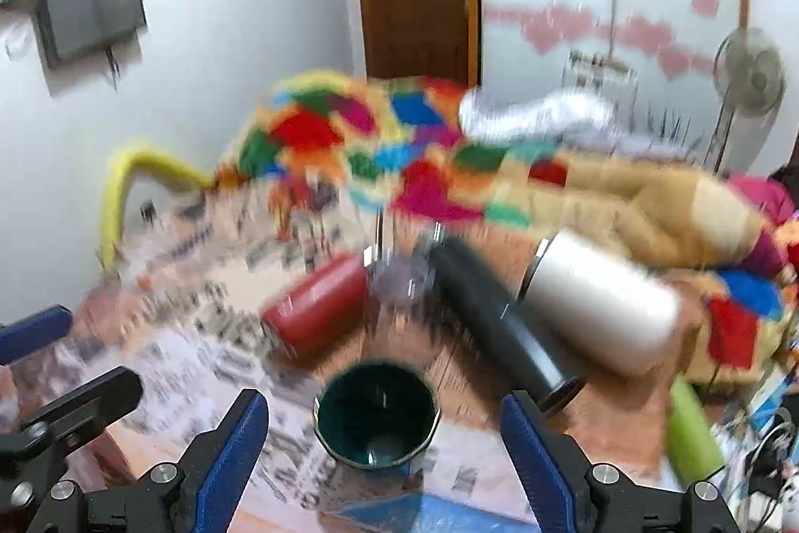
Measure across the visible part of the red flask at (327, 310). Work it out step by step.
Physical size ≈ 6.5 cm
Edge pixels: (303, 279), (346, 333)
Apparent size = √((346 - 303)² + (333 - 279)²) = 69 px
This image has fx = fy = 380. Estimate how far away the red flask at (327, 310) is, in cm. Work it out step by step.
Distance = focal length · physical size / apparent size = 380 · 6.5 / 69 = 35.8 cm
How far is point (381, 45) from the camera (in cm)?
239.6
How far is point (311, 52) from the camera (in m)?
2.03
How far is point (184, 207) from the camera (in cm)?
81.0
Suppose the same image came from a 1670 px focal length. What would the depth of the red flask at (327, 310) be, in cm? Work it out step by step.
Distance = focal length · physical size / apparent size = 1670 · 6.5 / 69 = 157.3 cm
